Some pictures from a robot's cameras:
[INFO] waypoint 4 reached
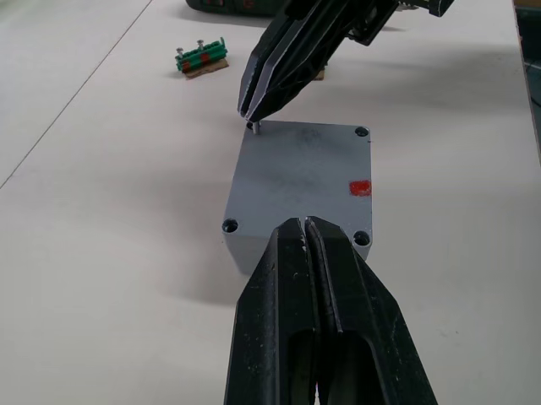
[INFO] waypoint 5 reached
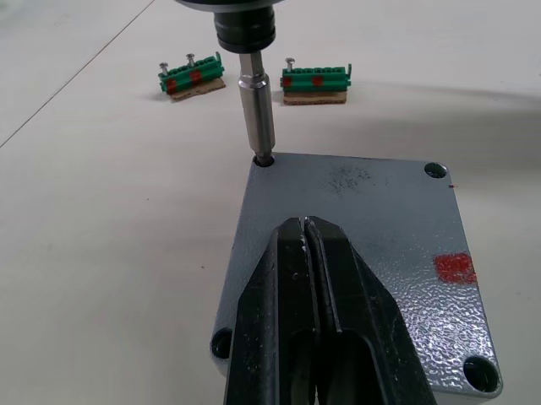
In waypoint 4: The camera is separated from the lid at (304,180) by 165mm.
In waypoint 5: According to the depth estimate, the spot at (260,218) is 110mm from the camera.
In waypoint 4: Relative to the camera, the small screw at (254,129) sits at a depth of 179mm.
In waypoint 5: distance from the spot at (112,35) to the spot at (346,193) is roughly 317mm
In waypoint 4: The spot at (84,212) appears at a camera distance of 244mm.
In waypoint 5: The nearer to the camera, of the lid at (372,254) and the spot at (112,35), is the lid at (372,254).
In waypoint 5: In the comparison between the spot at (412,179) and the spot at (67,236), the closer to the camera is the spot at (412,179).
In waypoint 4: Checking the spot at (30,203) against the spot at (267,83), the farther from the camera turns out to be the spot at (30,203).
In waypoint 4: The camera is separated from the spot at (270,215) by 157mm.
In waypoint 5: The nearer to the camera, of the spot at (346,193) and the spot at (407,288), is the spot at (407,288).
